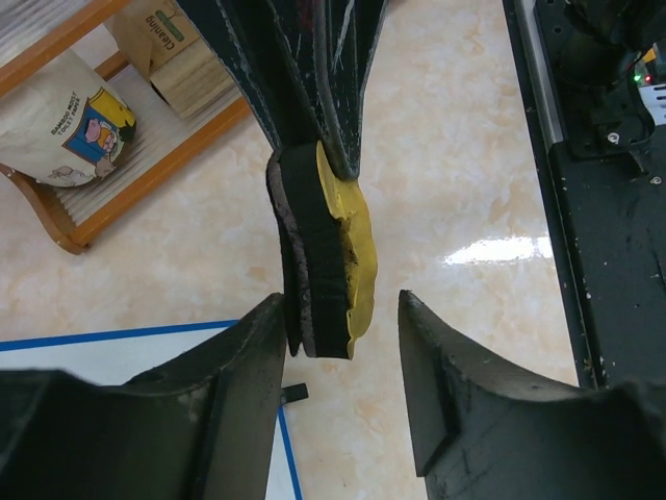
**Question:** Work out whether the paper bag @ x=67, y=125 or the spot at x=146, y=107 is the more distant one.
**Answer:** spot at x=146, y=107

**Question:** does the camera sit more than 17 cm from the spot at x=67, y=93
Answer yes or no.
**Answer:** Yes.

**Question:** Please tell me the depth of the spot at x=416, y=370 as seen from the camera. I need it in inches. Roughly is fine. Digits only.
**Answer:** 4

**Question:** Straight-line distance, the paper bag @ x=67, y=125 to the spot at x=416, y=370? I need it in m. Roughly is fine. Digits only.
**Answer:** 0.39

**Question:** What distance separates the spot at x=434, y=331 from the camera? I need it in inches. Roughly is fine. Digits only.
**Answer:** 4

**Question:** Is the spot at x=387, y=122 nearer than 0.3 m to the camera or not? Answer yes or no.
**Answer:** No.

